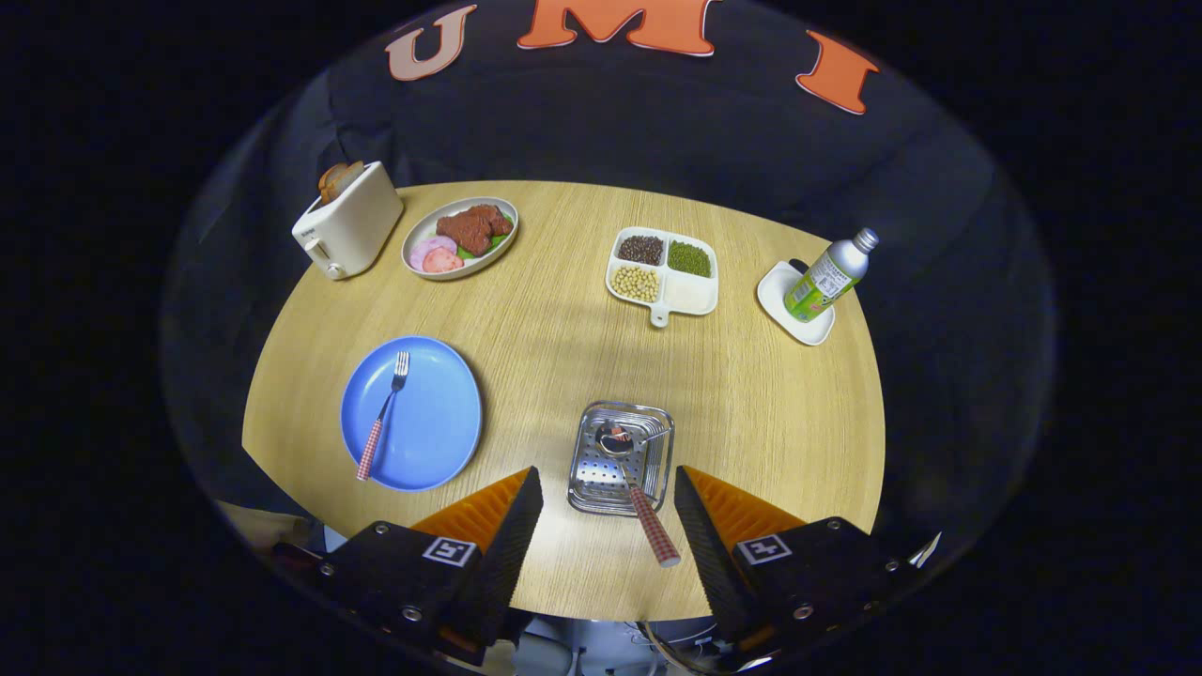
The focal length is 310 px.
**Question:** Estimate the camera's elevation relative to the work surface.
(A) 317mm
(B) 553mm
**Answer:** A

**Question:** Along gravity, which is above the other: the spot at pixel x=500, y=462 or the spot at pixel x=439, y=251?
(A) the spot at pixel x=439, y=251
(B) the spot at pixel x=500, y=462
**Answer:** A

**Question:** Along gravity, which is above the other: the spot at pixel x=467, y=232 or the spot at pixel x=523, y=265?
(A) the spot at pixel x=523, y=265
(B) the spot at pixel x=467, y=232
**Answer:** B

